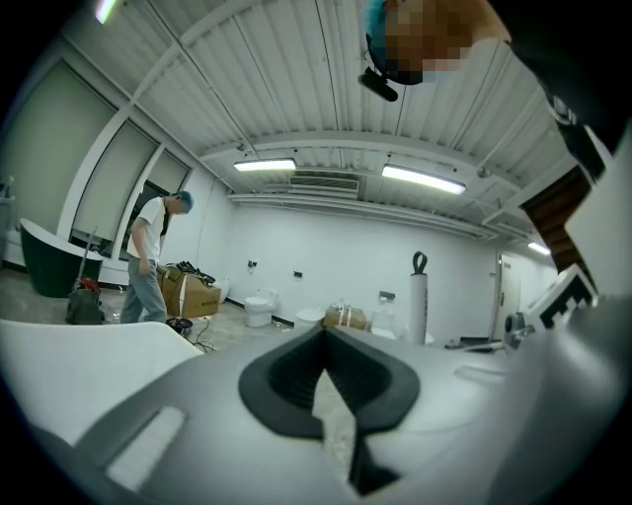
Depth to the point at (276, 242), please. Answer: 2.94 m
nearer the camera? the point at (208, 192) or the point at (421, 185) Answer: the point at (421, 185)
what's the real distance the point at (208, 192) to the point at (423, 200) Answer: 4.16 m
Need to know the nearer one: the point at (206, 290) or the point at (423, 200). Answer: the point at (206, 290)
